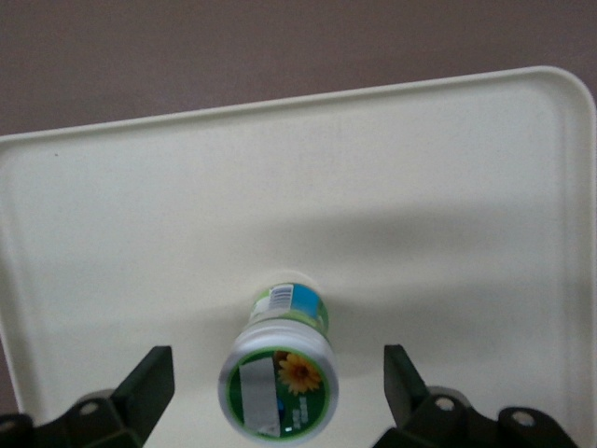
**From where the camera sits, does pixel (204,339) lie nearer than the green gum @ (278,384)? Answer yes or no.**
No

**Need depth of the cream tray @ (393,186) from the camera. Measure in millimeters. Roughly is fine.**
Approximately 227 mm

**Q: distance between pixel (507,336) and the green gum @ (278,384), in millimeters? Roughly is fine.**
Approximately 169 mm

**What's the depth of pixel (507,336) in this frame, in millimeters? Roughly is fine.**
Approximately 239 mm

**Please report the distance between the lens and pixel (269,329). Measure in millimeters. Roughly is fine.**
Approximately 163 mm

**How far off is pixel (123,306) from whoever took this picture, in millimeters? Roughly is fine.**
Approximately 242 mm

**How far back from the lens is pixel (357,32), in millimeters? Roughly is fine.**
Approximately 217 mm

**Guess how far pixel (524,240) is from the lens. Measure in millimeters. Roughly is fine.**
Approximately 230 mm

